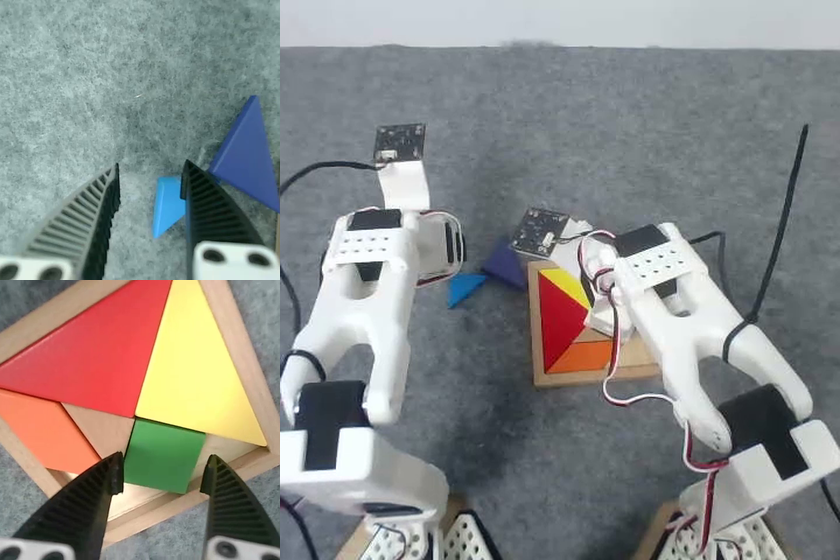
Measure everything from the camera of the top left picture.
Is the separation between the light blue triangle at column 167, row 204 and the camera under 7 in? yes
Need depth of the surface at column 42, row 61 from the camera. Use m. 0.142 m
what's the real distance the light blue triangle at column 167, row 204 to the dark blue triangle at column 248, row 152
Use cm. 5.2 cm
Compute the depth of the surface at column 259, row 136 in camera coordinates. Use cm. 13.9 cm
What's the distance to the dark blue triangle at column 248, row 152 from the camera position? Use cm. 13.9 cm
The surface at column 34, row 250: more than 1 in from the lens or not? yes
